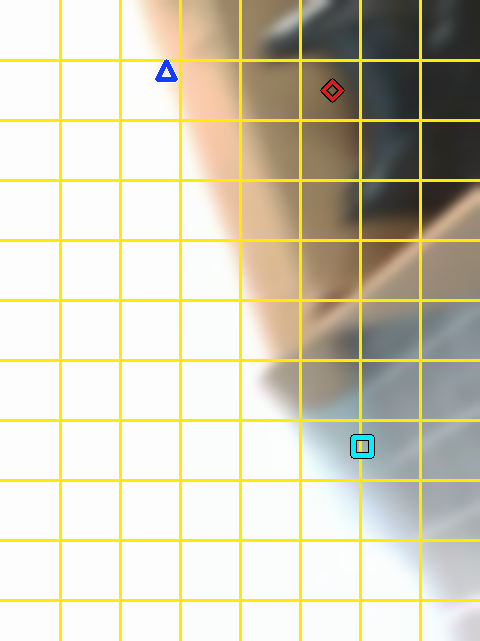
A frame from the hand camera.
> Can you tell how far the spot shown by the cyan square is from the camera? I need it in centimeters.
82.5
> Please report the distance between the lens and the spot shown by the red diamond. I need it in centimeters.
67.2
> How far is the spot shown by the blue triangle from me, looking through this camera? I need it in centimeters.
85.3
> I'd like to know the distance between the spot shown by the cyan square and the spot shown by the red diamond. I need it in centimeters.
25.4
